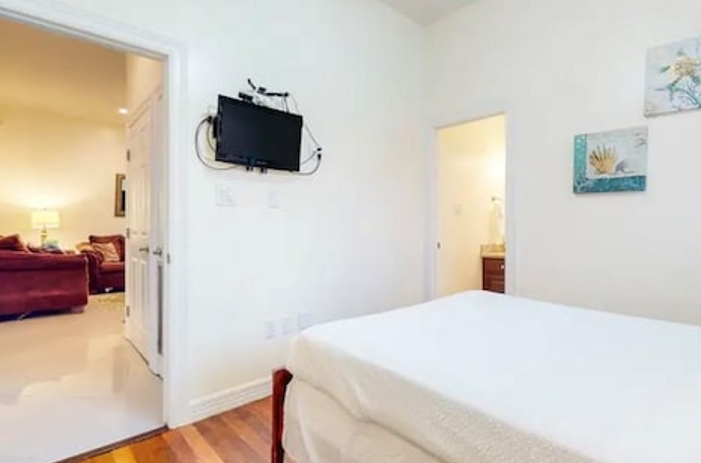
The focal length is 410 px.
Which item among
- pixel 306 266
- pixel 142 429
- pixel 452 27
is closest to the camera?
pixel 142 429

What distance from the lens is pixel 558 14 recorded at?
272 centimetres

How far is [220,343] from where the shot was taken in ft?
8.11

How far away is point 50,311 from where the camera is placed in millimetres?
4884

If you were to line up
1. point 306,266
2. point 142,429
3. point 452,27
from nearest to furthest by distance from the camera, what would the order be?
1. point 142,429
2. point 306,266
3. point 452,27

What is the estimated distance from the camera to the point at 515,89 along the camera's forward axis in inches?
117

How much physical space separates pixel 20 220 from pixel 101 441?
610 cm

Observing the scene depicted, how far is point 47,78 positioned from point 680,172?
653cm

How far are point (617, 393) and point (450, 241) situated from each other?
10.6 feet

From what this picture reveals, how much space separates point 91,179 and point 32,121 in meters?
1.17

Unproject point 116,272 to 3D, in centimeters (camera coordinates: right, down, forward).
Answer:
(-343, 60, 624)

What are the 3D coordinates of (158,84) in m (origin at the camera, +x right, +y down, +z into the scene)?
(-1.30, -1.01, 2.84)

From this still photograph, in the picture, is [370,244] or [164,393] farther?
[370,244]

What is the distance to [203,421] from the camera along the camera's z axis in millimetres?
2343

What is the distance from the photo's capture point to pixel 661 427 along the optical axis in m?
0.90

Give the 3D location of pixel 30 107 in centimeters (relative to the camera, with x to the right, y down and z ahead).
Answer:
(-494, -194, 657)

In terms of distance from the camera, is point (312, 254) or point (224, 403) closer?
point (224, 403)

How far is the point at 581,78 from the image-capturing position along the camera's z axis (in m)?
2.62

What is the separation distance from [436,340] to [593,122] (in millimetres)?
1967

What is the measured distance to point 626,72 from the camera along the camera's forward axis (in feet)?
7.96

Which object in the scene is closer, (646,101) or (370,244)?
(646,101)

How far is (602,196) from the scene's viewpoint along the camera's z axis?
2562 millimetres

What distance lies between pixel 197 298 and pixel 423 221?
2.10 meters
